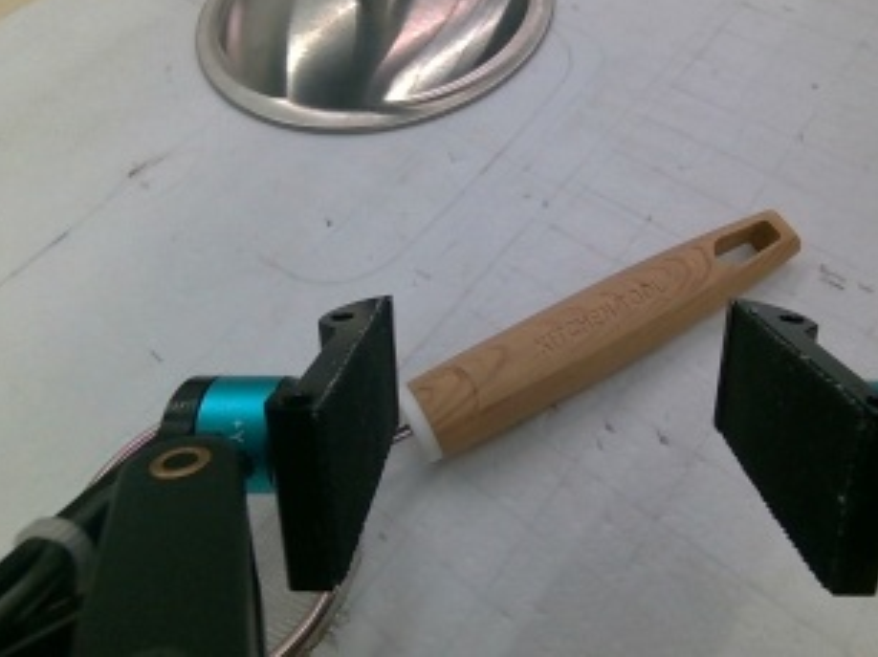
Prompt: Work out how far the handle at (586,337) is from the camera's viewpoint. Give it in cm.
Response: I'd estimate 16.0 cm.

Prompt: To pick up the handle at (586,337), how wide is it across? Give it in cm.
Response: 2.2 cm, roughly.

